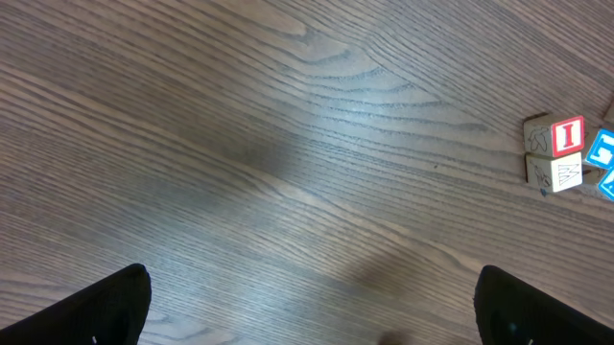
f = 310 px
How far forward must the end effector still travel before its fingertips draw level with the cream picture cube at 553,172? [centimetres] 17.6cm
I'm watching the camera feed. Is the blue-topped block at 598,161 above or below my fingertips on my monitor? above
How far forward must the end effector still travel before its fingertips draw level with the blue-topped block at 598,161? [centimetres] 18.3cm
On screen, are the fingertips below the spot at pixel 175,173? yes
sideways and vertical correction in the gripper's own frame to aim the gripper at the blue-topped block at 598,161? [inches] 10.2in to the right, then 1.6in down
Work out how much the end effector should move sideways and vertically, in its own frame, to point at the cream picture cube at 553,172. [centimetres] 21.8cm to the right, then 4.8cm down
